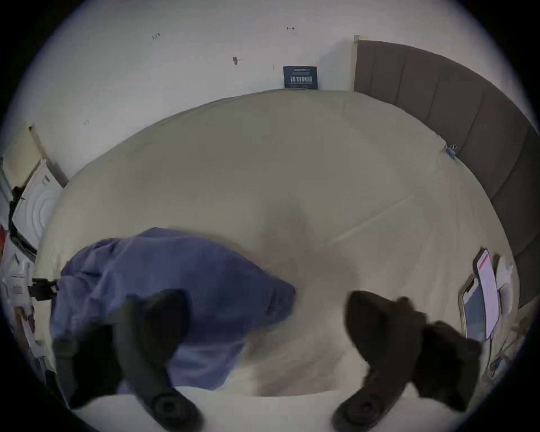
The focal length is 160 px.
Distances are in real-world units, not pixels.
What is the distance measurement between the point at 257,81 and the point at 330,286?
33.36 inches

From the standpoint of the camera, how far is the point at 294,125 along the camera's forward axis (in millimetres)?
281

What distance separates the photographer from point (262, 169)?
0.196m

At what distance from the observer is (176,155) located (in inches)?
9.60

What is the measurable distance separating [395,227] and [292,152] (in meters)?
0.166

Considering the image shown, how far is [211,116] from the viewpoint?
0.365 metres

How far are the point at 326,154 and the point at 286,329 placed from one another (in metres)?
0.217

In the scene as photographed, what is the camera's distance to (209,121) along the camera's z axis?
13.45 inches

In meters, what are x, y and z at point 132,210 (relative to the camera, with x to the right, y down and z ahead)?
(-0.193, -0.008, 0.169)

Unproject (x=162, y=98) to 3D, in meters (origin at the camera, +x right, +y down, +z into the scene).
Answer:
(-0.527, -0.577, 0.521)

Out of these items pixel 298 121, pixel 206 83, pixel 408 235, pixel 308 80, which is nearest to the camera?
pixel 408 235

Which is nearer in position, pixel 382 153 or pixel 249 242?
pixel 249 242

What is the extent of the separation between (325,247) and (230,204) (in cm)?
10.3

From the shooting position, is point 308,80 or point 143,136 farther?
point 308,80

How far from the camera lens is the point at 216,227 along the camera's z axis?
0.148 metres

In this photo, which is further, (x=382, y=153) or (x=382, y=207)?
(x=382, y=153)

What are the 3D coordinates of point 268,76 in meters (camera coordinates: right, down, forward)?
(-0.009, -0.666, 0.569)

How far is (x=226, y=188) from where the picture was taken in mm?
179

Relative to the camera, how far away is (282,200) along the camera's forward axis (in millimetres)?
164

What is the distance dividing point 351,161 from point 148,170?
0.336 metres

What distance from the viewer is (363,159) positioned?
20.3 centimetres

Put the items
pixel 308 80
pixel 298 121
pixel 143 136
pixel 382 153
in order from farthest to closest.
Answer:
pixel 308 80 → pixel 143 136 → pixel 298 121 → pixel 382 153

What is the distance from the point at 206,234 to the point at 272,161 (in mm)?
128
